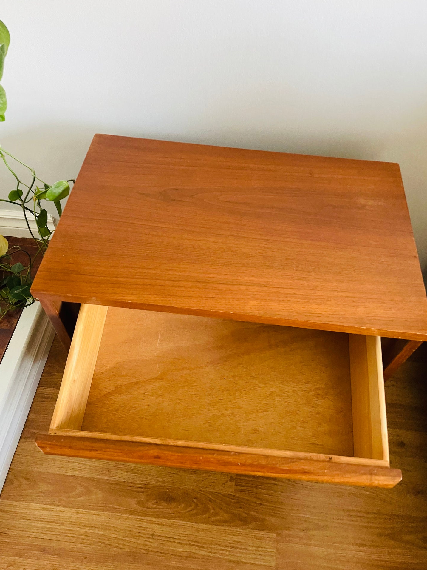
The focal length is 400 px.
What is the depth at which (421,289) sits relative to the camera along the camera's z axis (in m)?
0.64

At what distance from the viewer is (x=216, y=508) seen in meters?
0.95

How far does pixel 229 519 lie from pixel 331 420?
1.23ft

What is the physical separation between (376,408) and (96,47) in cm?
81

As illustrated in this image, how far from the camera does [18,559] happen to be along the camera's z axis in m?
0.89

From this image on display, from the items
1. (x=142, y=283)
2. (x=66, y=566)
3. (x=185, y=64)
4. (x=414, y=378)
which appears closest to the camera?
(x=142, y=283)

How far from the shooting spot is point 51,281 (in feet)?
2.05

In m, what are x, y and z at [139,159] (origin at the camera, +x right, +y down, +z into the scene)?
(-0.14, -0.24, 0.78)

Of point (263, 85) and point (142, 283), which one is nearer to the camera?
point (142, 283)

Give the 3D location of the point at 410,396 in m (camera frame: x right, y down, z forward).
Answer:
(0.53, 0.30, 1.08)

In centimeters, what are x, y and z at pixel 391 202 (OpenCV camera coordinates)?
(33, -15, 75)

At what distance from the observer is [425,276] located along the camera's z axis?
1.14m

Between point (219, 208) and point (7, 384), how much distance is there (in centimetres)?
66

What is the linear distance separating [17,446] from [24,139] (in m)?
0.75

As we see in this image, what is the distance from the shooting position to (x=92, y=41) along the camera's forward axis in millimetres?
720

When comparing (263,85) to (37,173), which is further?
(37,173)

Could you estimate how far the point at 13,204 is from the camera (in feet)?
3.67

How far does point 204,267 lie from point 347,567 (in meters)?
0.78

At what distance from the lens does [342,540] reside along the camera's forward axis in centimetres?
93

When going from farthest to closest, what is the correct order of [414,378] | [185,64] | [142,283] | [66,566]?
[414,378] → [66,566] → [185,64] → [142,283]

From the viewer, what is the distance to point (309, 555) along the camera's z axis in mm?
911

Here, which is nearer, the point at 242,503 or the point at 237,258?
the point at 237,258

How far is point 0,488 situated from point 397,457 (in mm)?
967
